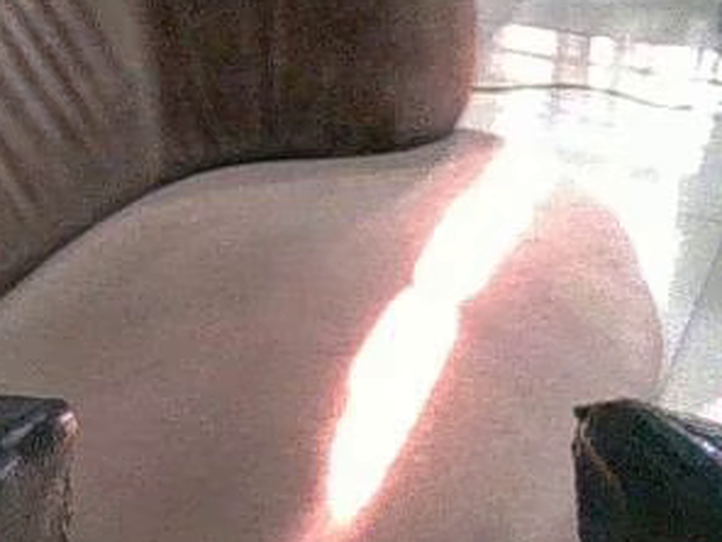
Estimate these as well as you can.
The spot at (x=508, y=255) closer than 100 cm to the lens? Write 1 for yes and 0 for no.

1

I'm trying to figure out if the spot at (x=271, y=54) or the spot at (x=393, y=477) is closer to the camera. Which?

The spot at (x=393, y=477)

is the spot at (x=684, y=457) nearer to camera compared to the spot at (x=379, y=164)
Write 1 for yes and 0 for no.

1

